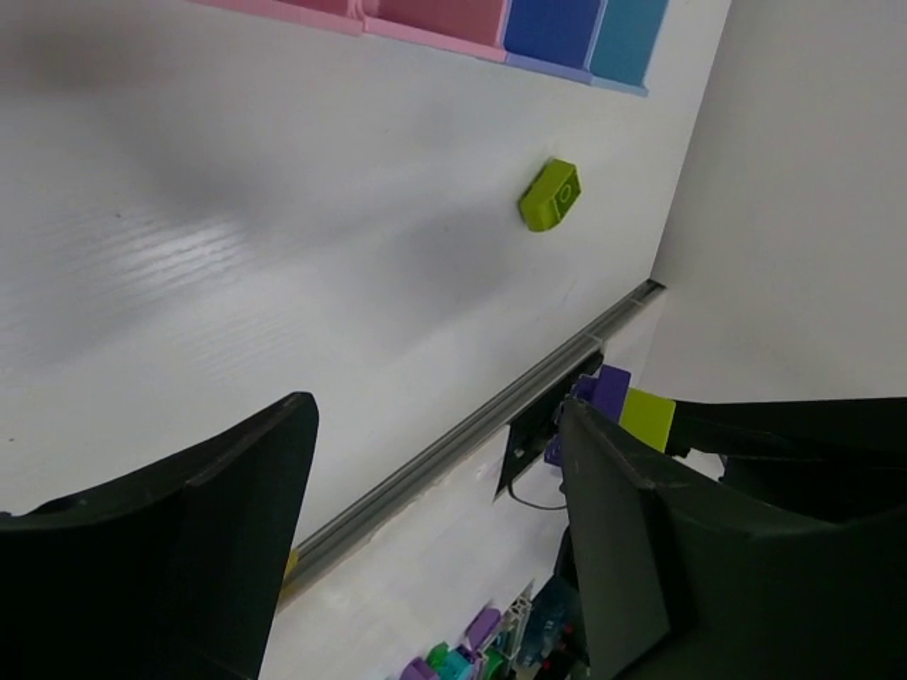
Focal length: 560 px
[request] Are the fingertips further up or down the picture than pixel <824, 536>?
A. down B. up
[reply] B
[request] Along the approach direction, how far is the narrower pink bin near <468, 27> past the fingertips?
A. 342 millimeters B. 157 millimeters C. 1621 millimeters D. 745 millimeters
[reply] B
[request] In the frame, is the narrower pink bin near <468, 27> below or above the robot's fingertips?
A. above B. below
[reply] A
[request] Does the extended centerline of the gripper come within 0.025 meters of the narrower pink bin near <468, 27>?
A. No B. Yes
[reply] A
